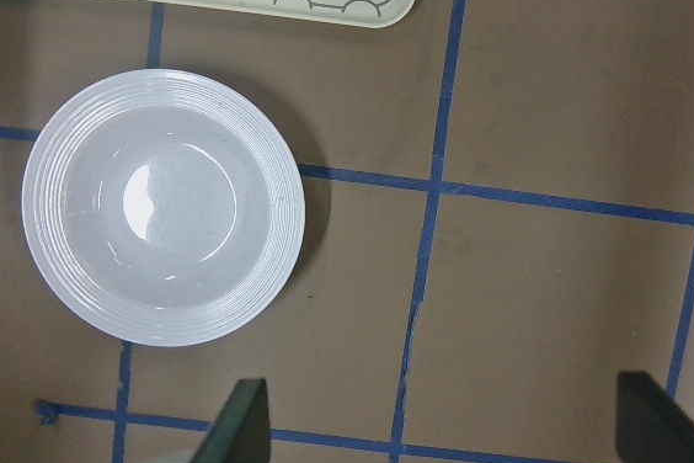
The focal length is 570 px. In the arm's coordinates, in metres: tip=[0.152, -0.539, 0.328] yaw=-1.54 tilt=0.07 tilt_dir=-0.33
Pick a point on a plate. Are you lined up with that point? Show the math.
Plate: pixel (163, 192)
Where the gripper would land: (402, 229)
Gap right in the image ≈ -0.199 m
Gap up in the image ≈ 0.037 m
Image right, in the arm's axes = (cos(yaw), sin(yaw)) = (cos(-1.54), sin(-1.54)) = (0.031, -1.000)
Image up, in the arm's axes = (-sin(yaw), cos(yaw)) = (1.000, 0.031)
Move = gap right × image right + gap up × image up = -0.199 × (0.031, -1.000) + 0.037 × (1.000, 0.031) = (0.031, 0.200) m
Target = tip + move = (0.152, -0.539) + (0.031, 0.200) = (0.183, -0.339) m
Length of the move = √(0.031² + 0.200²) = 0.202 m
Lined up (within 0.02 m)? 0.202 ≥ 0.02, so no
